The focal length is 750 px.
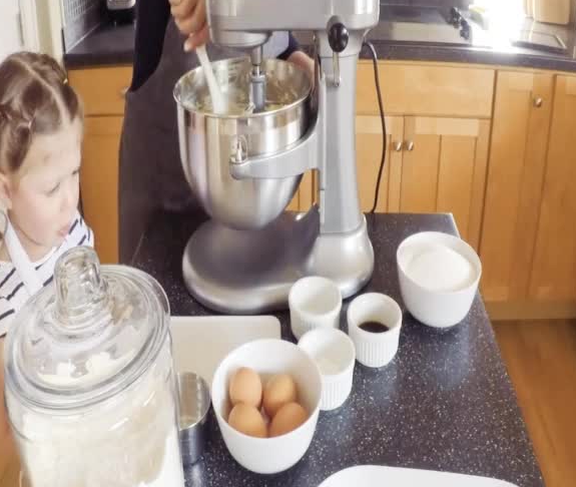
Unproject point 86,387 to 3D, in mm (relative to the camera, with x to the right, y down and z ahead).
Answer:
(-135, 96, 506)

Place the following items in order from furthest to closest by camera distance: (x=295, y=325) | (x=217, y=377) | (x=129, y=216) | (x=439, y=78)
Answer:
(x=439, y=78), (x=129, y=216), (x=295, y=325), (x=217, y=377)

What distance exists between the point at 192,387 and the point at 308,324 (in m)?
0.15

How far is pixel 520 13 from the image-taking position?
86.0 inches

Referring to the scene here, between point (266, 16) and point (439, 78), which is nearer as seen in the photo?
point (266, 16)

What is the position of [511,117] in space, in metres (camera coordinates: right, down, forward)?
(0.58, -0.33, 1.95)

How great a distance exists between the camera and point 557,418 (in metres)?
1.91

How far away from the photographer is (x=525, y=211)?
2092 mm

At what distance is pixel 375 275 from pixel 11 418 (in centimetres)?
55

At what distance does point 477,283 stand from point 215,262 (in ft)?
1.07

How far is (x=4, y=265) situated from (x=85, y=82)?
104 cm

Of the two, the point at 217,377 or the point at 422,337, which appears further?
the point at 422,337

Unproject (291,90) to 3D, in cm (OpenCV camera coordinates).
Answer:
(0, -19, 94)

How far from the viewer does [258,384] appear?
0.72 m

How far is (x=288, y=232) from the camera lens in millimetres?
1011

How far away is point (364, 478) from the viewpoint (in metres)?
0.70

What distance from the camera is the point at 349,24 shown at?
2.65 ft

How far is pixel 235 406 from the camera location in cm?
69

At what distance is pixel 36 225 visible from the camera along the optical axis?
3.30 ft

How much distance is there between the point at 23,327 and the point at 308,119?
0.45 metres

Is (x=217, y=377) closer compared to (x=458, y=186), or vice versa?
(x=217, y=377)

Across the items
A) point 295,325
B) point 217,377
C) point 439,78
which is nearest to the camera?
point 217,377

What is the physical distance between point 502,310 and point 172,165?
1381 millimetres
